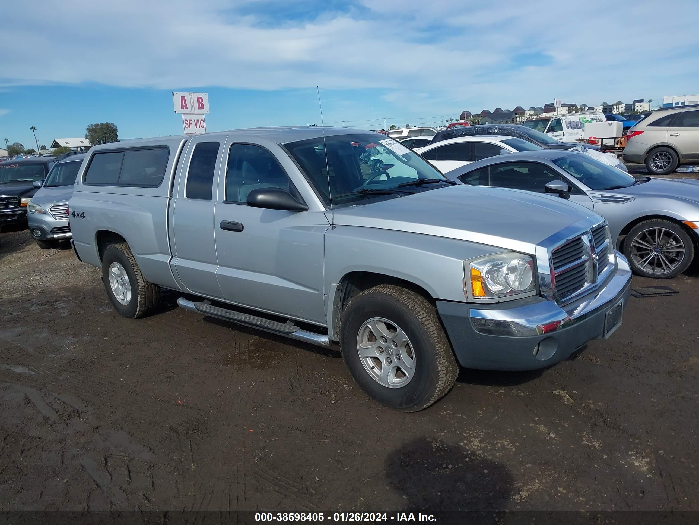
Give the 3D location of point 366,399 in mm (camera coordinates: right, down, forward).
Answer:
(126, 1009, 4051)

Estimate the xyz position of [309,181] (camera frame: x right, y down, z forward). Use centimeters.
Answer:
(-30, -62, 419)

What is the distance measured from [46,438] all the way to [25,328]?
294 cm

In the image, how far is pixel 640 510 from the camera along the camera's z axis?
8.96 feet

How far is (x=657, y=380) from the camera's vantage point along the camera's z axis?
4.00 metres

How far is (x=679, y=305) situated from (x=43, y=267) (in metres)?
9.68

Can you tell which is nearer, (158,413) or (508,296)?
(508,296)

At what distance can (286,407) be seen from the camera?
401 cm

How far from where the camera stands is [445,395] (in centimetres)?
382

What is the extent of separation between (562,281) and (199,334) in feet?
12.0

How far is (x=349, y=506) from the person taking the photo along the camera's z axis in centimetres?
293

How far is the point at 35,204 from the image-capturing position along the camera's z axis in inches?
425

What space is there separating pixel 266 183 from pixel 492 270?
2.07 m

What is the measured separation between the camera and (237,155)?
4.71 meters

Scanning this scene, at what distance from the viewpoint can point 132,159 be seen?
19.0 feet

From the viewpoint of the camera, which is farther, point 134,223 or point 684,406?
point 134,223

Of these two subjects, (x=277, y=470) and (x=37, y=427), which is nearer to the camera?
(x=277, y=470)

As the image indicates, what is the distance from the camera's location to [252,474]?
325 cm

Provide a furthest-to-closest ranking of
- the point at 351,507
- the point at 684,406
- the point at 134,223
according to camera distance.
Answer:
1. the point at 134,223
2. the point at 684,406
3. the point at 351,507

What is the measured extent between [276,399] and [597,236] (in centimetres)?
267

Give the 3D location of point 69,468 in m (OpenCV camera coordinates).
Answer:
(-1.75, 1.29, 3.43)

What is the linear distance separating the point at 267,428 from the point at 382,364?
90 centimetres

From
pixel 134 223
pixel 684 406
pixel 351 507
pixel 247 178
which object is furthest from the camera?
pixel 134 223
